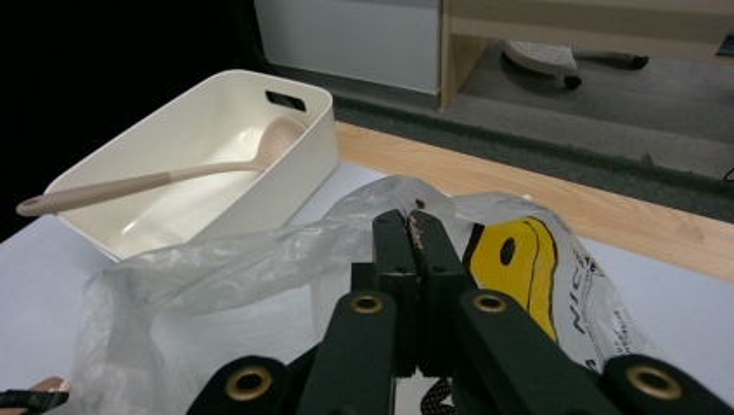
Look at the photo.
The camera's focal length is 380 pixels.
Quick one: the spot at column 281, row 23 or the spot at column 648, row 305, which is farther out from the camera?
Answer:
spot at column 281, row 23
Estimate how far from the lens the spot at column 636, row 218 is. Use centimeters.
Answer:
40.8
Give me the depth of the spot at column 239, row 170. Use centimeters.
Answer:
45.8
Estimate the distance that separates the spot at column 303, row 73 and the spot at column 636, row 218. Use centimeters.
Answer:
167.1
Is the spot at column 250, row 213 less than 72 cm from the camera? (Y/N)
Answer:
Y
Please report the distance between the lens and the spot at column 303, row 73. Use centimeters.
Answer:
181.9
